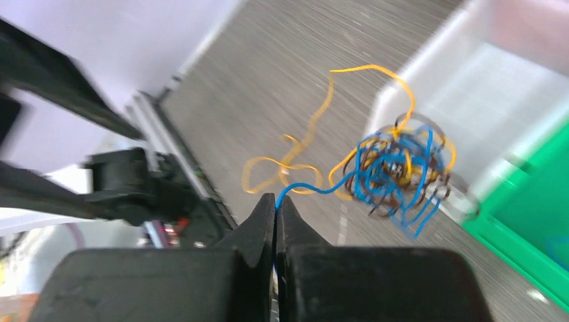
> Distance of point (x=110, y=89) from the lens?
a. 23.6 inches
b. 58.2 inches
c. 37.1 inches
a
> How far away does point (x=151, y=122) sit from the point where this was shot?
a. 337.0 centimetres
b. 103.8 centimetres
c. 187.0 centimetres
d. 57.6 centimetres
d
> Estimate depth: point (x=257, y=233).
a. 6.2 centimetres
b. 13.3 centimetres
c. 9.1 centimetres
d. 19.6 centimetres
c
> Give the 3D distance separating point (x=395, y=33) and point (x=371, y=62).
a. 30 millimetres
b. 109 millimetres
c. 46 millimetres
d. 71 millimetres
c
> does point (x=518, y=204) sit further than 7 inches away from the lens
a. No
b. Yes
b
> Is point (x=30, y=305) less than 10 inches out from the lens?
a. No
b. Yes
a
